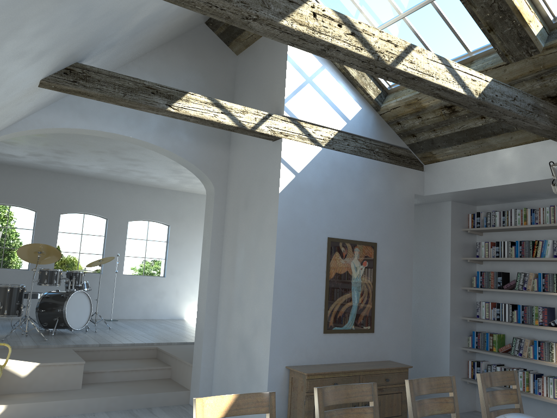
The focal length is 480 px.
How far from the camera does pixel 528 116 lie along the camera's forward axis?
4.18 metres

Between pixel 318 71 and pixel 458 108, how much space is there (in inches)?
62.9

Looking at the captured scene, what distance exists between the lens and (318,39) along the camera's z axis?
9.85 feet

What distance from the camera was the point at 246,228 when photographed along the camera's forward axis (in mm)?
5612

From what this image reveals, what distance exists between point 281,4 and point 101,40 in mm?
1817

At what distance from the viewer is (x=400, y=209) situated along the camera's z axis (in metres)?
6.02

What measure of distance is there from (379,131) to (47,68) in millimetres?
3760

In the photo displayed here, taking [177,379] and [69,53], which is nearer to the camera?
[69,53]

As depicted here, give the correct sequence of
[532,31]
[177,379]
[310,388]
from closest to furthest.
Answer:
1. [532,31]
2. [310,388]
3. [177,379]

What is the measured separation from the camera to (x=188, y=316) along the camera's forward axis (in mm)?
11134

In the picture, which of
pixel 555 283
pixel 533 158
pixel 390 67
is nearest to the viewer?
pixel 390 67

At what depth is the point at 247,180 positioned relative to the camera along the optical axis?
5736 mm

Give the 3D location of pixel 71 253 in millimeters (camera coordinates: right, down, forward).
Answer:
(-4297, 932, 10015)

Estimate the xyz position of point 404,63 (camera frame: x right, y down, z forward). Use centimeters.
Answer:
(89, -102, 339)

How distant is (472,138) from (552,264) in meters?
1.87

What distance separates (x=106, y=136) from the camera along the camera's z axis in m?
5.65

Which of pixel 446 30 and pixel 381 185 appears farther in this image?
pixel 381 185

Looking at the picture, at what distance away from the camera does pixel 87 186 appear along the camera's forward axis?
10199 mm

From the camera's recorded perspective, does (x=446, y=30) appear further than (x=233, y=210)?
No

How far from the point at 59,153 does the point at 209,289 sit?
4101 millimetres

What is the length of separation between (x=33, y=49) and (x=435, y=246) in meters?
5.41

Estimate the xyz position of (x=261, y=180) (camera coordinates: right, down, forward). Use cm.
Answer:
(-19, -32, 544)

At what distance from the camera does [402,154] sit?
242 inches
